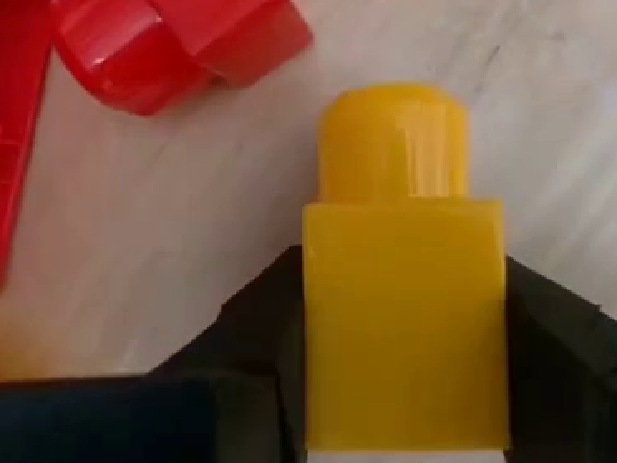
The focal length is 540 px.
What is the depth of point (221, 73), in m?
0.09
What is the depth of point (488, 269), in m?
0.08
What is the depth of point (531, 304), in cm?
8.0
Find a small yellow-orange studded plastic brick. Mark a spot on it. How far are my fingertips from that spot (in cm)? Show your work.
Where the fingertips would meet: pixel (397, 269), depth ≈ 10.9 cm
Small yellow-orange studded plastic brick: pixel (403, 289), depth ≈ 8.2 cm
Ahead = object depth - fingertip depth = 8.2 - 10.9 = -2.7 cm
Right of the fingertips ≈ -0.2 cm
Down from the fingertips ≈ -0.1 cm
Total distance = √(ahead² + right² + down²) = √((-2.7)² + (-0.2)² + (-0.1)²) = 2.7 cm
